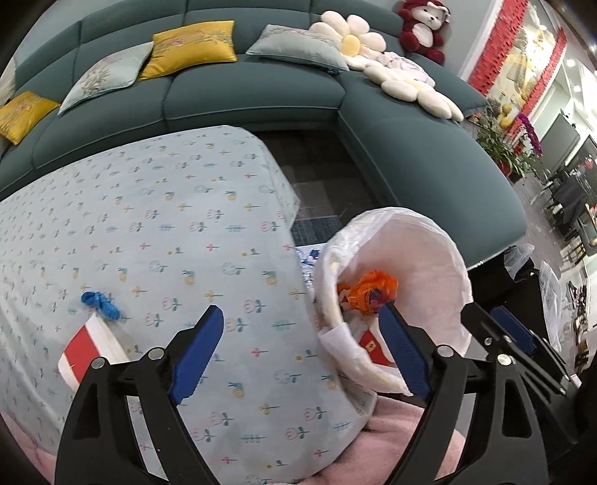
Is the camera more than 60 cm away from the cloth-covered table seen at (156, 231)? No
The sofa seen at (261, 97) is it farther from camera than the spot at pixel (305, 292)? Yes
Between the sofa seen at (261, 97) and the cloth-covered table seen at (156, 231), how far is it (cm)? 66.8
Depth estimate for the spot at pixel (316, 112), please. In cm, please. 80.8
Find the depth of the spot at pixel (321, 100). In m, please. 0.774
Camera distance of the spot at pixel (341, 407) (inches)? 7.9
